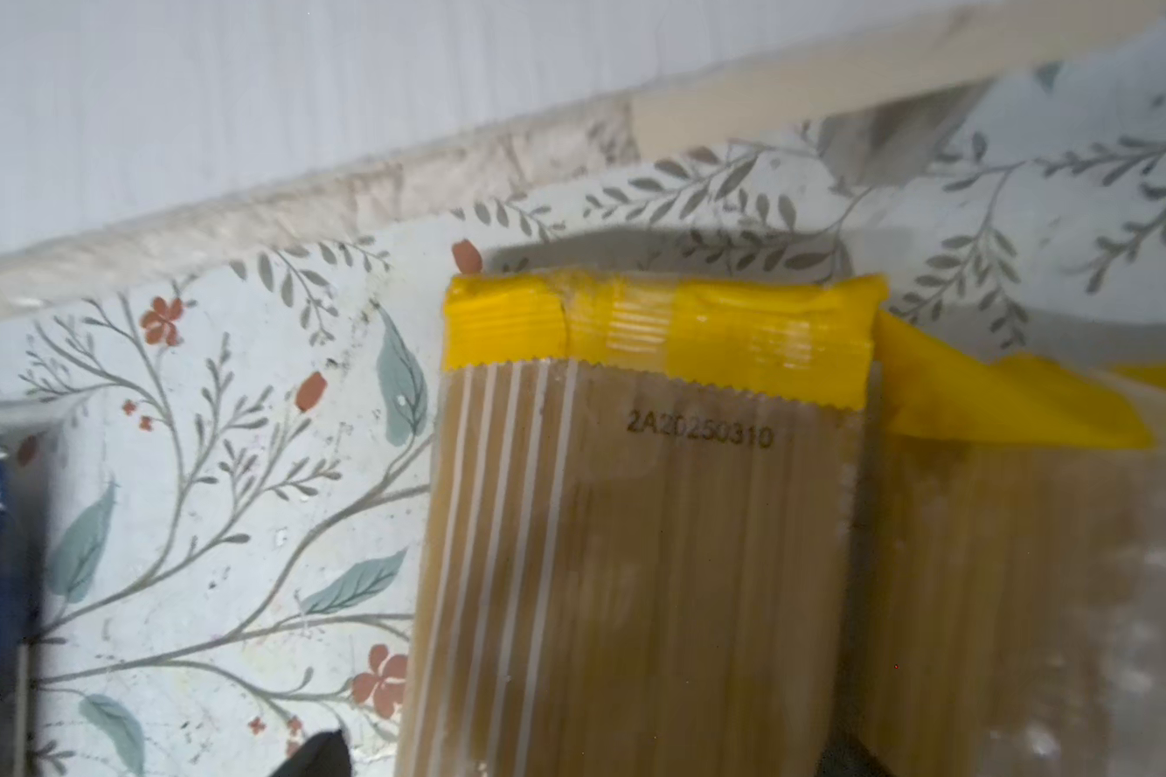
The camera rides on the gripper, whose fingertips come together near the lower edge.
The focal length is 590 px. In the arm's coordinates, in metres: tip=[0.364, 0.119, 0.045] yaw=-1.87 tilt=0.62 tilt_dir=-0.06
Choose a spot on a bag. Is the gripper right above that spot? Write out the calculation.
Bag: at (633, 570)
Going straight down, the gripper lands at: (586, 740)
Gap right in the image ≈ 0.009 m
Gap up in the image ≈ 0.028 m
Image right, in the arm's axes = (cos(yaw), sin(yaw)) = (cos(-1.87), sin(-1.87)) = (-0.295, -0.956)
Image up, in the arm's axes = (-sin(yaw), cos(yaw)) = (0.956, -0.295)
Move = gap right * image right + gap up * image up = 0.009 * (-0.295, -0.956) + 0.028 * (0.956, -0.295) = (0.024, -0.017) m
New position = tip + move = (0.364, 0.119) + (0.024, -0.017) = (0.388, 0.102) m
Distance to move = sqrt(0.024^2 + (-0.017)^2) = 0.029 m
Lined up (within 0.02 m)? 0.029 >= 0.02, so no
